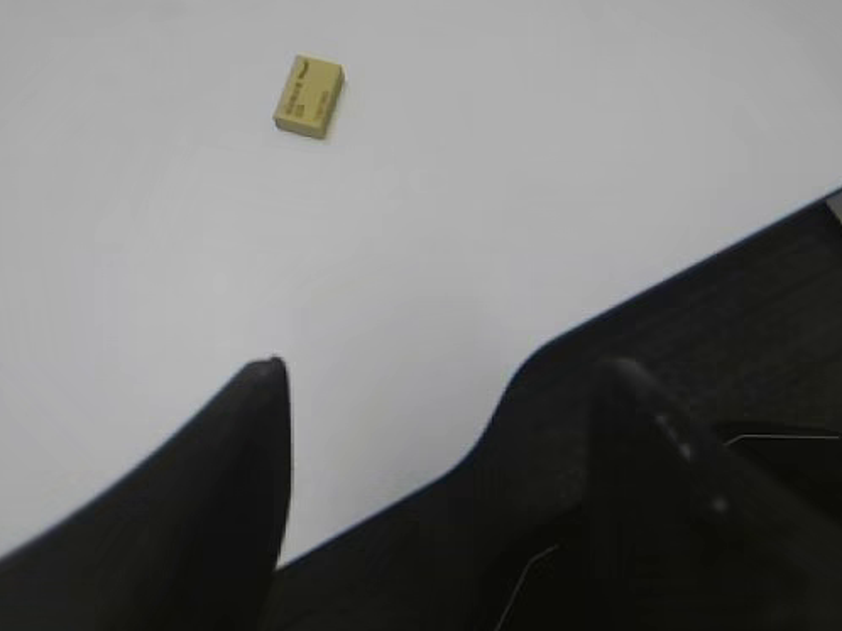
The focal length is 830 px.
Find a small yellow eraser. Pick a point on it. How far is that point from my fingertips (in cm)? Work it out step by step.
Where the fingertips would meet: pixel (434, 413), depth ≈ 12.0 cm
Small yellow eraser: pixel (315, 82), depth ≈ 35.4 cm
Forward = object depth - fingertip depth = 35.4 - 12.0 = 23.4 cm
Right of the fingertips ≈ -4.7 cm
Down from the fingertips ≈ -8.0 cm
Total distance = √(forward² + right² + down²) = √(23.4² + (-4.7)² + (-8.0)²) = 25.2 cm
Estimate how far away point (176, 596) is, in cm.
7.3
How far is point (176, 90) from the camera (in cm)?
36.3
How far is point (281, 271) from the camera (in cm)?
33.2
